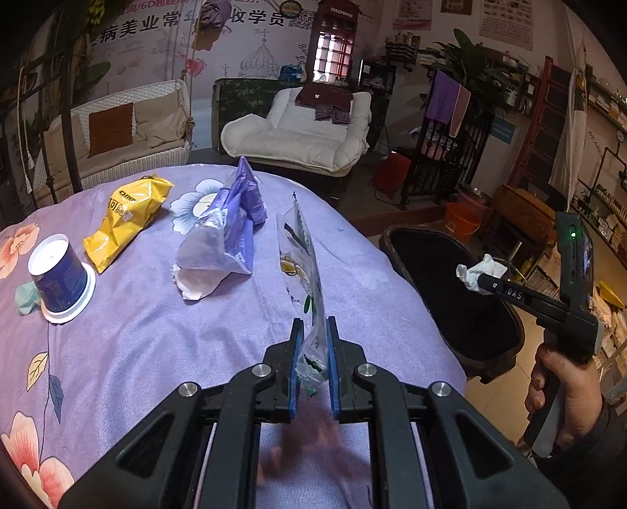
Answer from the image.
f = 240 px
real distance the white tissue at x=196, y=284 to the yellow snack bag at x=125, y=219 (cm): 13.7
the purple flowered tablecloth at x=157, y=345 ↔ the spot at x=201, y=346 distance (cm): 3.9
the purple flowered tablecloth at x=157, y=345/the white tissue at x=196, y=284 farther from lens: white tissue
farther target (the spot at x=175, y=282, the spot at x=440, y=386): spot at x=175, y=282
